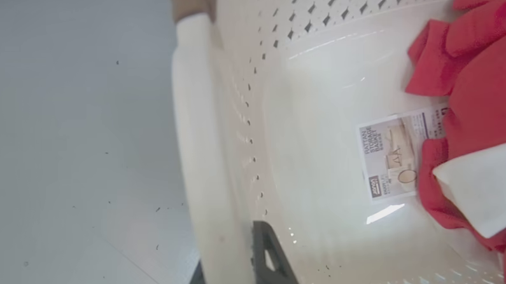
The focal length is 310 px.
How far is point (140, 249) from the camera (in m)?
0.259
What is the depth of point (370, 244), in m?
0.227
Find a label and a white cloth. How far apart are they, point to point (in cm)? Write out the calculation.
Label: at (392, 137), depth: about 22.1 cm
White cloth: at (499, 180), depth: about 16.7 cm
Difference across the image: about 4.8 cm
Depth difference = 22.1 - 16.7 = 5.4 cm
Straight-line distance = sqrt(difference across the image^2 + depth difference^2) = sqrt(4.8^2 + 5.4^2) = 7.2 cm
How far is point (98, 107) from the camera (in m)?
0.246
